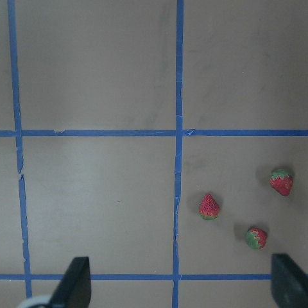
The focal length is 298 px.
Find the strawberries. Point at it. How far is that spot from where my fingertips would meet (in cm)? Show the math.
Where the fingertips would meet: at (178, 262), depth ≈ 16.0 cm
Strawberries: at (209, 206), depth ≈ 44.6 cm
Ahead = object depth - fingertip depth = 44.6 - 16.0 = 28.6 cm
Right of the fingertips ≈ 6.8 cm
Down from the fingertips ≈ 2.0 cm
Distance = √(ahead² + right² + down²) = √(28.6² + 6.8² + 2.0²) = 29.5 cm
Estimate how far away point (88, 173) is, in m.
0.461
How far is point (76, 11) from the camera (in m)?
0.423
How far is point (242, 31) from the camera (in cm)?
42.9
